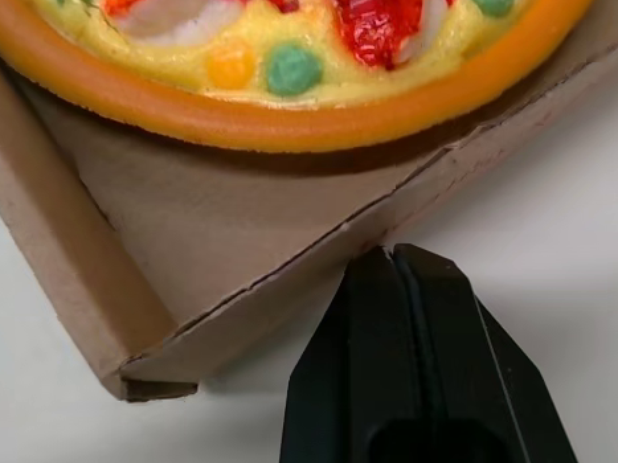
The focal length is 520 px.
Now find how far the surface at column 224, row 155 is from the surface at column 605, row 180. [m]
0.092 metres
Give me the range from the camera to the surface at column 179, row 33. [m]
0.113 metres
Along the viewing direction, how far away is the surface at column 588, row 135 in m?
0.125 metres
